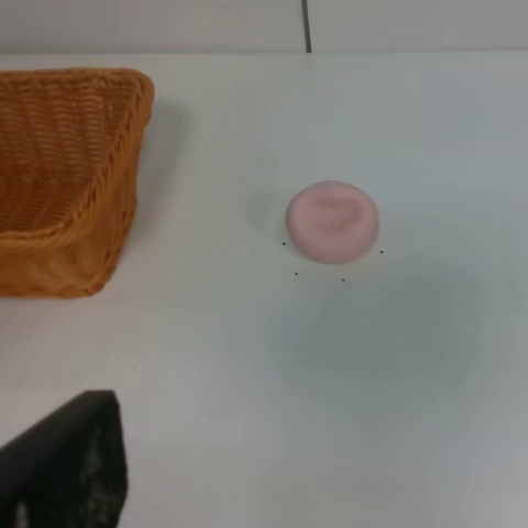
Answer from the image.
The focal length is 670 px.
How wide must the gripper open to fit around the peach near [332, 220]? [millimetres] 68
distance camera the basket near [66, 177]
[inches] 21.7
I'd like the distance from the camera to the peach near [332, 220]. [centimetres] 48.8
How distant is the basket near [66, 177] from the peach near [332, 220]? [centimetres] 23.1
